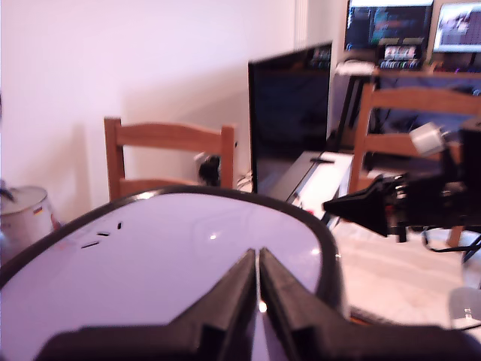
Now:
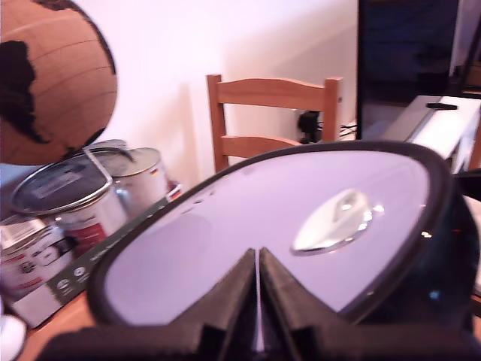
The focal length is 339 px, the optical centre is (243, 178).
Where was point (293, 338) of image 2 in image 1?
on the gripper
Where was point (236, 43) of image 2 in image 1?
[137, 90]
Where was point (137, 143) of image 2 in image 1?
[20, 182]
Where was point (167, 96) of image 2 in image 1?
[58, 136]
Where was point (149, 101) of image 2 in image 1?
[36, 140]
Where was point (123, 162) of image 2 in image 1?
[1, 201]
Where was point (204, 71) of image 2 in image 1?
[100, 112]
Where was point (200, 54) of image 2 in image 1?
[98, 97]
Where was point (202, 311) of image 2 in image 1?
on the gripper
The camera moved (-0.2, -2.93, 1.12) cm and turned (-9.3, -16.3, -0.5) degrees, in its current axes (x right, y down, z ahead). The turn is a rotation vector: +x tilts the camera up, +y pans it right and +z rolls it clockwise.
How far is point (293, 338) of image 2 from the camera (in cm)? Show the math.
Same point in image 1: it moves with the camera, so can't triangulate
Depth by eye ≈ 7.2 cm
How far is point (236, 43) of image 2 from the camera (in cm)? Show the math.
Same point in image 1: (137, 90)
Lens distortion: small
Without the rotation = (137, 90) rotated by (9.3, 16.3, 0.5) degrees = (235, 33)
Shift in y = 33 - 43 = -10 px
Pixels from centre = 33 - 178 = -145 px
Depth = (focal length × move down - pixels from centre × move ahead) / shift = (339 × (-2.93) - (-145) × 1.12) / (-10) = (-993.27 - (-162.4)) / (-10) = -830.87 / (-10) = 83.1 cm
